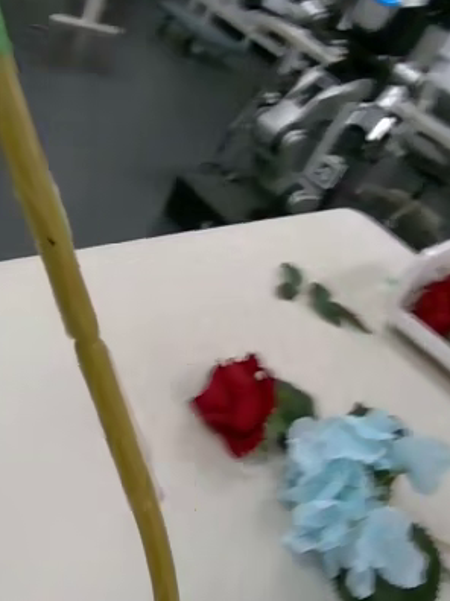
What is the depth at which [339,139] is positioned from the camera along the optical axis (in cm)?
221.5

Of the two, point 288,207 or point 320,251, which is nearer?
point 320,251

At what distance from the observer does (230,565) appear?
0.440 metres

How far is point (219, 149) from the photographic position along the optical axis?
3.676 metres

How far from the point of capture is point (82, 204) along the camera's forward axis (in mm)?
2500

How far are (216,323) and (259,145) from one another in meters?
1.761

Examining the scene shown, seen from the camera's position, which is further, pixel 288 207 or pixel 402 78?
pixel 288 207

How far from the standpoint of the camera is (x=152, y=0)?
20.856 feet

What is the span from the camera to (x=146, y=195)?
2825 mm

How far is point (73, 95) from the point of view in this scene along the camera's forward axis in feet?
11.155

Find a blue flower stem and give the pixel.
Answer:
[79,318]

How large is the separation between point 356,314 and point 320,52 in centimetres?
255.2

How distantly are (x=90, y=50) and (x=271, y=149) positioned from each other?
8.002 feet

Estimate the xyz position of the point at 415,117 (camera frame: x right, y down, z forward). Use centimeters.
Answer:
(89.4, -85.5, 302.0)

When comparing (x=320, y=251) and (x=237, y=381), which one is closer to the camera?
(x=237, y=381)

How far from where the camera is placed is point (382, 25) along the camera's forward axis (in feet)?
7.286

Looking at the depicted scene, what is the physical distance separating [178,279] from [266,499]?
318 millimetres

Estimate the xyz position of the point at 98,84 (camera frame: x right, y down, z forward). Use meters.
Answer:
(-0.776, -1.305, 3.712)
